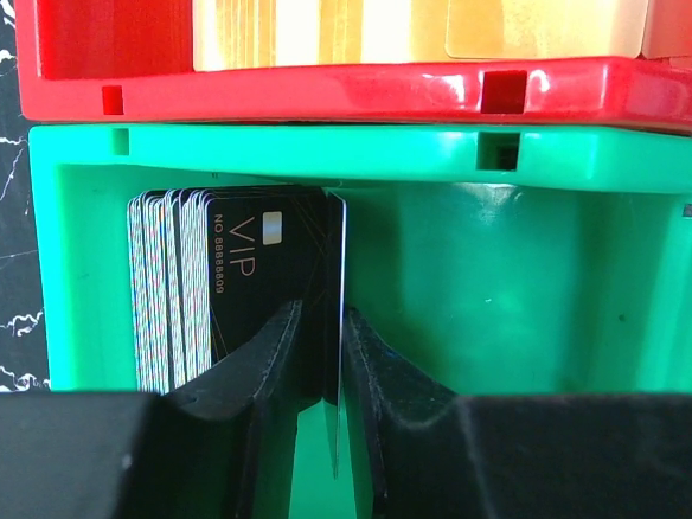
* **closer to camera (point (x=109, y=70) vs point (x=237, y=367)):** point (x=237, y=367)
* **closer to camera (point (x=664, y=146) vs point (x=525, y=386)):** point (x=664, y=146)
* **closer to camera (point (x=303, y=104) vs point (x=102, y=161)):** point (x=303, y=104)
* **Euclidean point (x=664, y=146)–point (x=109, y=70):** 14.1 centimeters
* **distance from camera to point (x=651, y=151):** 8.3 centimeters
